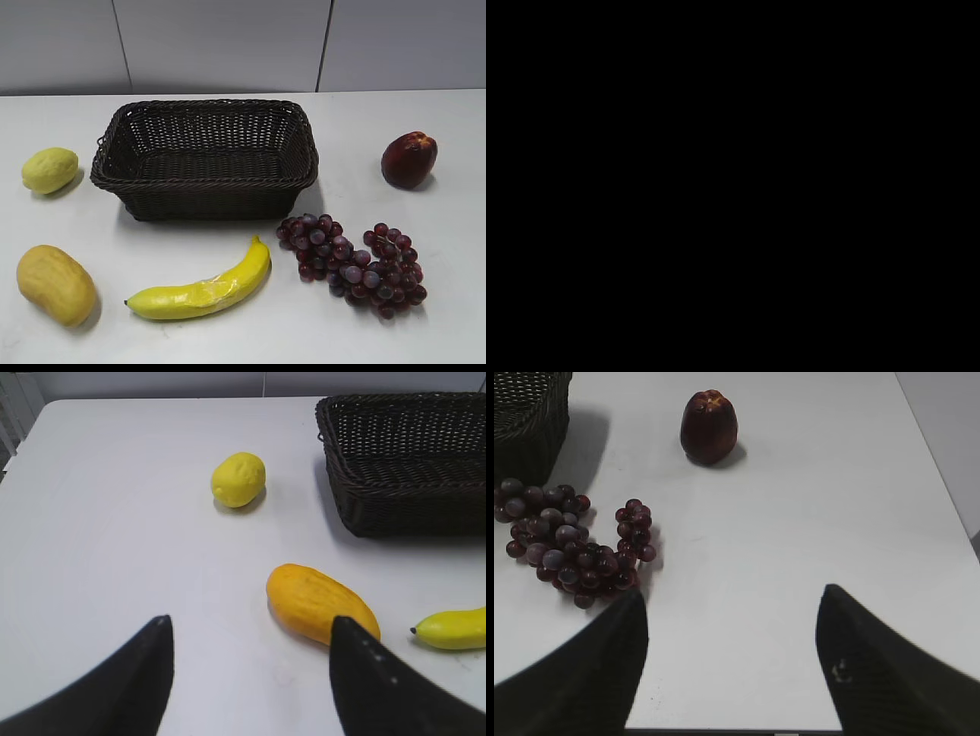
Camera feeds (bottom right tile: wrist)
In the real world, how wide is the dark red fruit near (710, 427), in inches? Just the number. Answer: 2.5
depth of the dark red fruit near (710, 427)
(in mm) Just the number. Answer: 402
